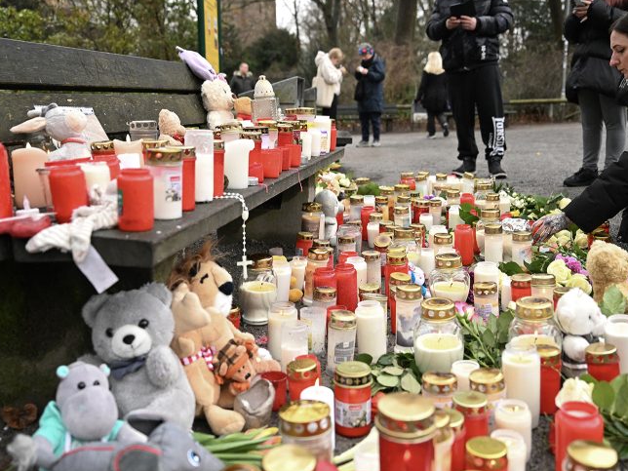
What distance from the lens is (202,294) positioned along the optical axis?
2.27 meters

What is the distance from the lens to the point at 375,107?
37.5ft

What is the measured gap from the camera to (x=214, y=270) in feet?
7.65

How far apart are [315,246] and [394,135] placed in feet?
36.2

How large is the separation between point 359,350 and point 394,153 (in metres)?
7.43

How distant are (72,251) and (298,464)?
33.0 inches

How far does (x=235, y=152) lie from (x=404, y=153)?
7.12 metres

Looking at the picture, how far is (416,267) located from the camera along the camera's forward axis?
3462 mm

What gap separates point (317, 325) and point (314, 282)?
0.29 m

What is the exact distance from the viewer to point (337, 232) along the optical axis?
4.12m

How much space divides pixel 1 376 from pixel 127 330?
1.97 feet

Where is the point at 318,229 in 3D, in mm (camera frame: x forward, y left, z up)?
(4220, -29, 37)

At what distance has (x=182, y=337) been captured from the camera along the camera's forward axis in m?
2.11

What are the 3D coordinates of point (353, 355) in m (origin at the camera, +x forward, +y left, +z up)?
(2.48, -0.15, -0.44)

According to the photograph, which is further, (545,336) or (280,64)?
(280,64)

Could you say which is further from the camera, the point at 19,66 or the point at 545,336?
the point at 19,66

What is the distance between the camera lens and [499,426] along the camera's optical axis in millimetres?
1864

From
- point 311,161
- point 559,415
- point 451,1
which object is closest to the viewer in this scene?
point 559,415

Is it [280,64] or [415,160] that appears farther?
[280,64]

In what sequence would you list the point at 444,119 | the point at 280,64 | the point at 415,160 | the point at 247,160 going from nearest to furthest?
the point at 247,160
the point at 415,160
the point at 444,119
the point at 280,64

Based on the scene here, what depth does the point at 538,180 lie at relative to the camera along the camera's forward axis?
644cm

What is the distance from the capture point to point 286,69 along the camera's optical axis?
23.0 metres

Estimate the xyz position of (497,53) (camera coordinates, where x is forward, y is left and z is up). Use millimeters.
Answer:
(5939, -1640, 1627)
